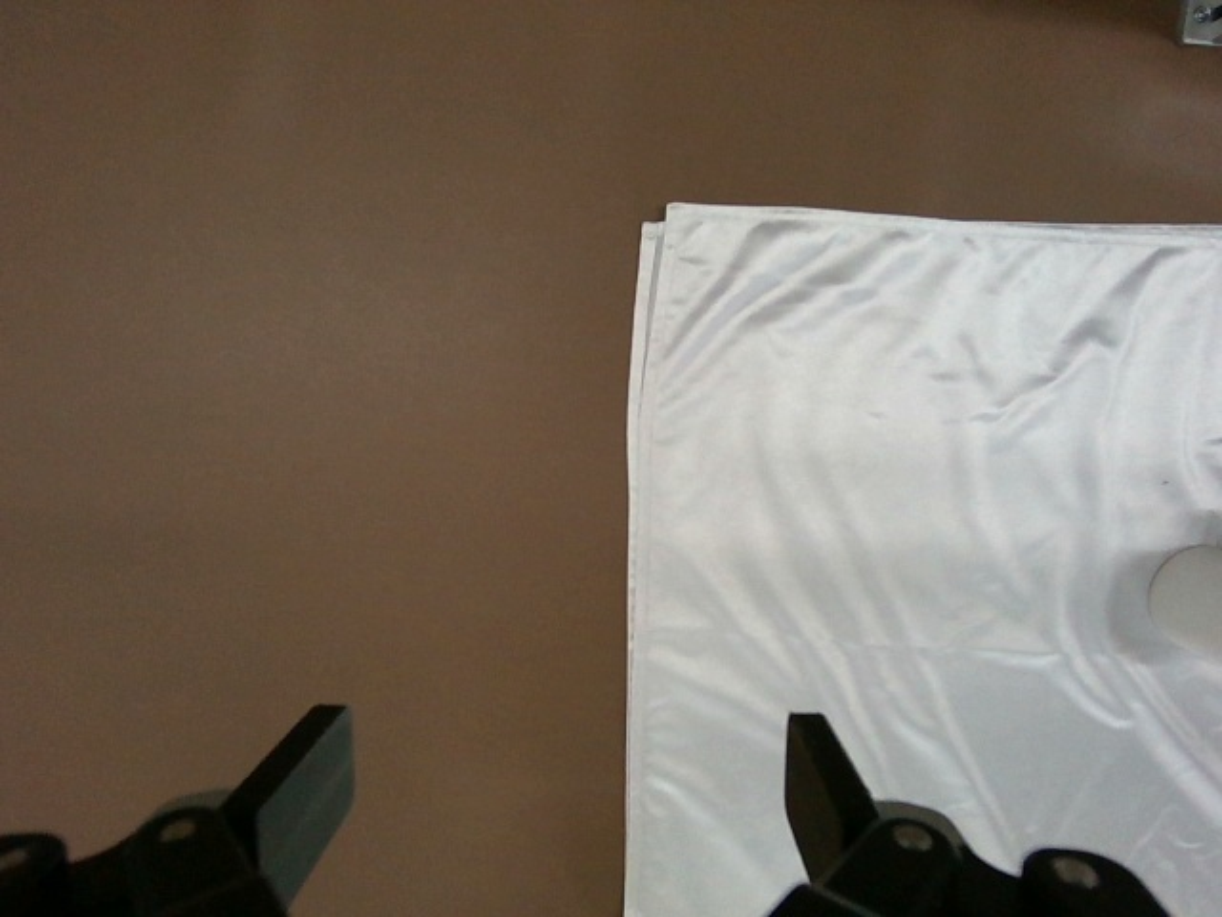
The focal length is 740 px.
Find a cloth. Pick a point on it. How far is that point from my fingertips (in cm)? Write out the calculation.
Where the fingertips would meet: pixel (570, 746), depth ≈ 16.4 cm
Cloth: pixel (927, 440), depth ≈ 59.6 cm
Forward = object depth − fingertip depth = 59.6 − 16.4 = 43.2 cm
Right of the fingertips ≈ 26.1 cm
Down from the fingertips ≈ -8.3 cm
Total distance = √(forward² + right² + down²) = √(43.2² + 26.1² + (-8.3)²) = 51.2 cm
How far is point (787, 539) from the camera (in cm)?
60.2
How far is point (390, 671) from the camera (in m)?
0.607
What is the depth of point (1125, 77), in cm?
56.9
